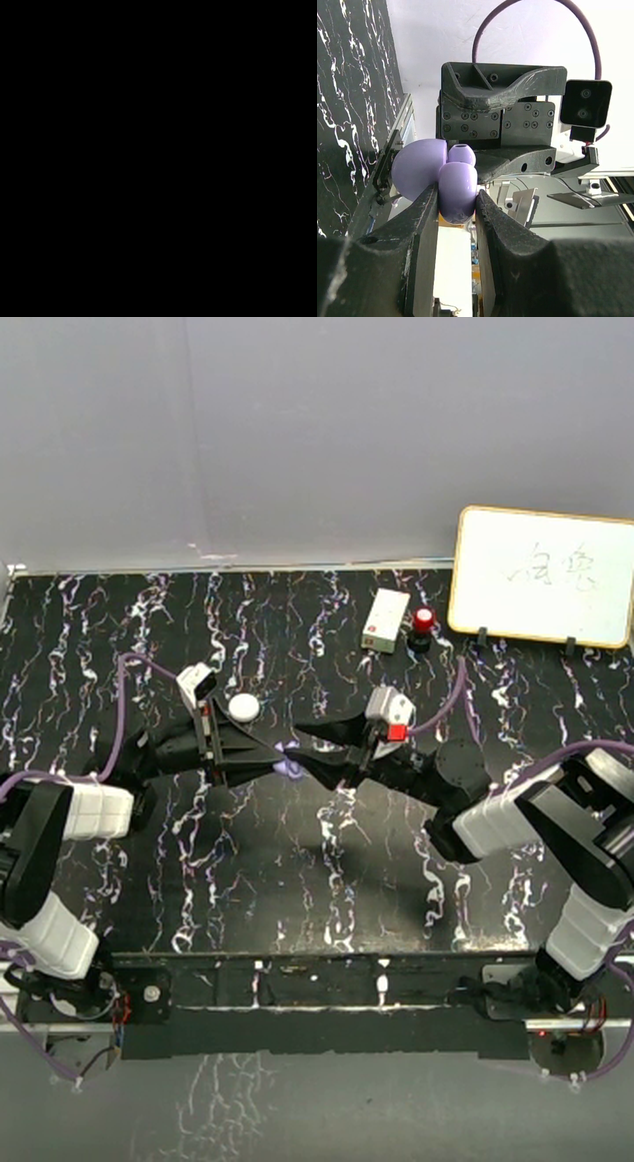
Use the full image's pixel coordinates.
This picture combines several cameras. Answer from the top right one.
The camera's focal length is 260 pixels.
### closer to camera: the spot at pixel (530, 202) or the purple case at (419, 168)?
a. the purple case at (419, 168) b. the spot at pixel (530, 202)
a. the purple case at (419, 168)

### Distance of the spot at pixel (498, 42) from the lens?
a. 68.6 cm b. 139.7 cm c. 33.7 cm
a. 68.6 cm

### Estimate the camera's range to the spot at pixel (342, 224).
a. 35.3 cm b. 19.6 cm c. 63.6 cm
a. 35.3 cm

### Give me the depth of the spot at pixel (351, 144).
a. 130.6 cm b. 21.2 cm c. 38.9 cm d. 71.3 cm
c. 38.9 cm

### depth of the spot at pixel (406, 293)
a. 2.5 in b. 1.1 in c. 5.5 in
a. 2.5 in

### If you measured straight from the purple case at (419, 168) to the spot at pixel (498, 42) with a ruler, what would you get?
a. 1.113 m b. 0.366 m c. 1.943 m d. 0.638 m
d. 0.638 m

